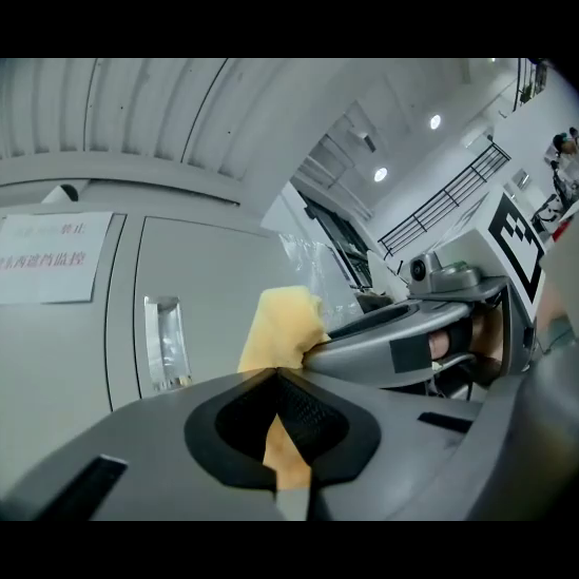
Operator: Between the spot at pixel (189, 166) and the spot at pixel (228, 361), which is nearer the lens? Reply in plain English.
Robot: The spot at pixel (228, 361), by the look of it.
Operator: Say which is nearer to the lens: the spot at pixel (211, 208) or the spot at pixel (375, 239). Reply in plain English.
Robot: The spot at pixel (211, 208), it seems.
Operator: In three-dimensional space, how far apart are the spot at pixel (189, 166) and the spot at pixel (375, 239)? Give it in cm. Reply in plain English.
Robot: Roughly 639.1 cm.
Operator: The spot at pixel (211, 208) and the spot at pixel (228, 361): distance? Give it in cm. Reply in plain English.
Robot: Estimated: 113.9 cm.
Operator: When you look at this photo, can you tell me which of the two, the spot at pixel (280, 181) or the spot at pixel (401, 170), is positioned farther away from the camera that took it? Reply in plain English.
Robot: Probably the spot at pixel (401, 170).
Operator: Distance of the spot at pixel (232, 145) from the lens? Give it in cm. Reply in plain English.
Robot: Roughly 88.4 cm.
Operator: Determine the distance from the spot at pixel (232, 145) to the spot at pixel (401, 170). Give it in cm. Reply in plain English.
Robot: My estimate is 640.2 cm.
